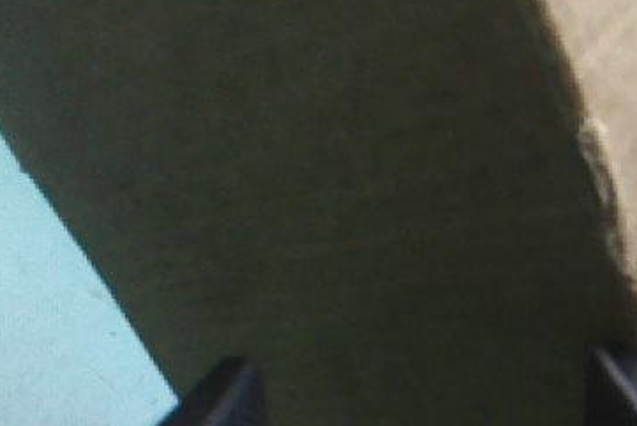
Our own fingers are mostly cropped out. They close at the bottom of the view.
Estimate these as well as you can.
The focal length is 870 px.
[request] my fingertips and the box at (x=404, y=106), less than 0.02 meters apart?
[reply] Nope
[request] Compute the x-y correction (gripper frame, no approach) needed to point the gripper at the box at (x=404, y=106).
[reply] Left: 0.004 meters, then up: 0.040 meters
